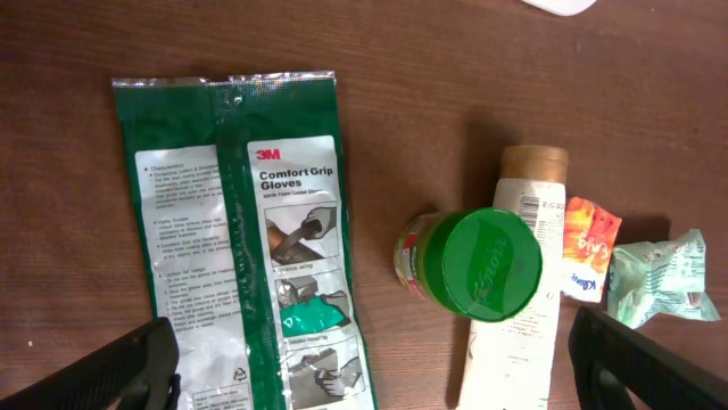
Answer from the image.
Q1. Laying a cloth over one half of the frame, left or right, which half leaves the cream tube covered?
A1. right

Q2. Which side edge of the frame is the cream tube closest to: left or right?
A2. right

